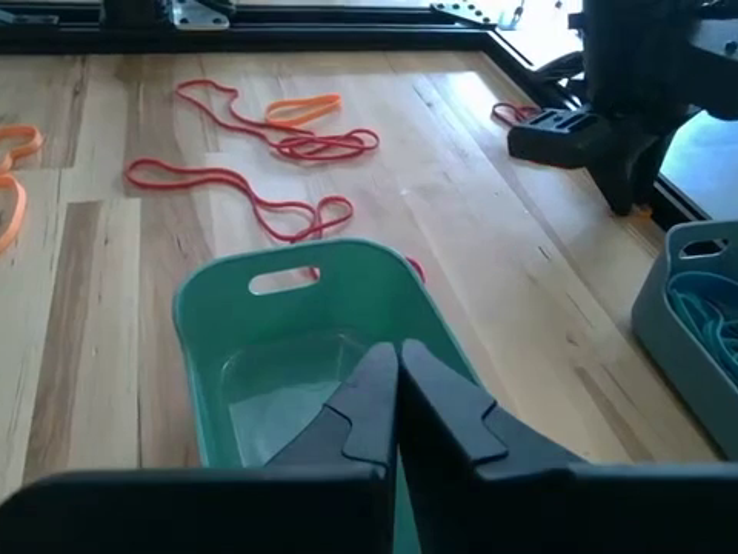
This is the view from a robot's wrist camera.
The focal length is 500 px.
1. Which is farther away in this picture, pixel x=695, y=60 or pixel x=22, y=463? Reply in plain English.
In terms of distance to the camera, between pixel x=695, y=60 and pixel x=22, y=463 the larger belongs to pixel x=695, y=60.
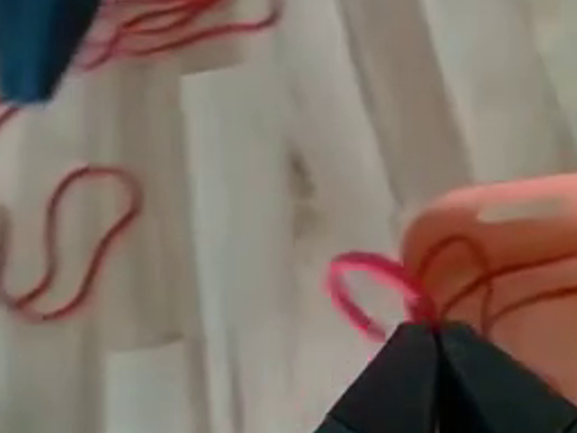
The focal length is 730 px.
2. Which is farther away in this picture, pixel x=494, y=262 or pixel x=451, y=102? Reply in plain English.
In terms of distance to the camera, between pixel x=494, y=262 and pixel x=451, y=102 the larger belongs to pixel x=451, y=102.
